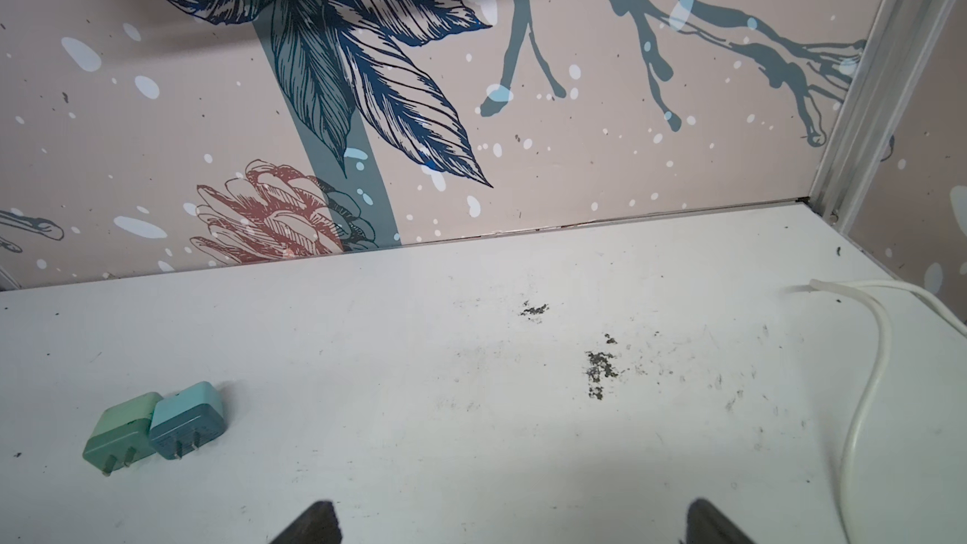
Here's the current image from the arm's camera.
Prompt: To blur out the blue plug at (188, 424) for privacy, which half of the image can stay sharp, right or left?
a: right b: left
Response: a

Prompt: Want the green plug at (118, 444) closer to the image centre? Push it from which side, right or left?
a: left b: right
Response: a

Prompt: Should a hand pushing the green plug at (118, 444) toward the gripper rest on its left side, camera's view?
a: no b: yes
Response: b

